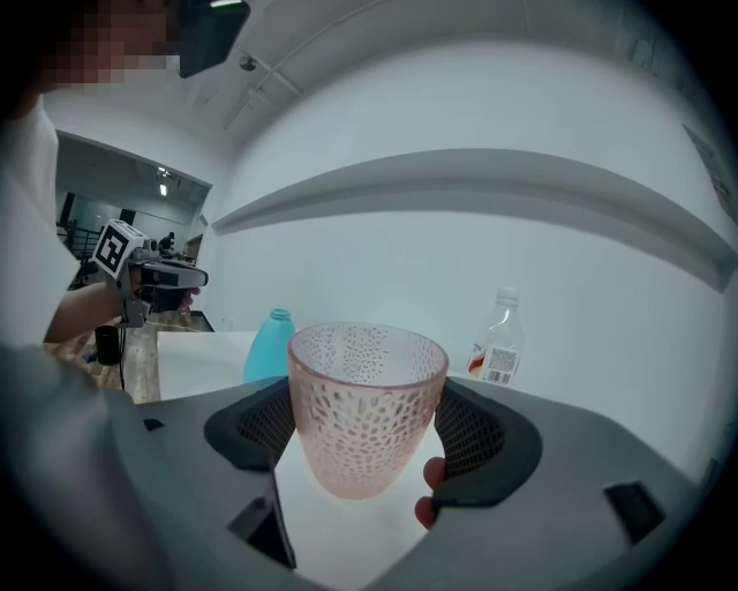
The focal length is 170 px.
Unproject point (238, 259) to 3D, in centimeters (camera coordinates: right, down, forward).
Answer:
(-140.1, -35.8, 161.7)

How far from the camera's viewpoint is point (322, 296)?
2.940 ft

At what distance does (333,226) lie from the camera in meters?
0.918

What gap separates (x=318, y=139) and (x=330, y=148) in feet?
0.697

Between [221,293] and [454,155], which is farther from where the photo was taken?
[221,293]

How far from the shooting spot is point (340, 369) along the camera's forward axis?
0.101 meters

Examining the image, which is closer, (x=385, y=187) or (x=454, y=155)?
(x=454, y=155)

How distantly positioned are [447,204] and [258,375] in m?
0.773

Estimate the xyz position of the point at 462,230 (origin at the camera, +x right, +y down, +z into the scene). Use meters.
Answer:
(0.357, -0.230, 0.577)

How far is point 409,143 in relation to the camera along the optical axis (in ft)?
1.801

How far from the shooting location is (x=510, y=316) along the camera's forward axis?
0.185 m

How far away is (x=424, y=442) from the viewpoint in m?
0.190

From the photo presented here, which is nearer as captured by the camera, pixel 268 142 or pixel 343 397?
pixel 343 397

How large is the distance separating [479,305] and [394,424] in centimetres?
59.9

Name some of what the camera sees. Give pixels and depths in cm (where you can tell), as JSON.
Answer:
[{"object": "clear plastic bottle", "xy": [497, 341]}, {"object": "white bench", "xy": [196, 358]}, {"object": "pink dimpled cup", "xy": [366, 376], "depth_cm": 10.3}, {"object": "teal container", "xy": [271, 348], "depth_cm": 18.3}]

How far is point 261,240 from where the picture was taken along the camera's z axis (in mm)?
1369

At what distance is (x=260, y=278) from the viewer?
1288 mm

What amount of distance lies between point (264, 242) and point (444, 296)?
4.695 feet
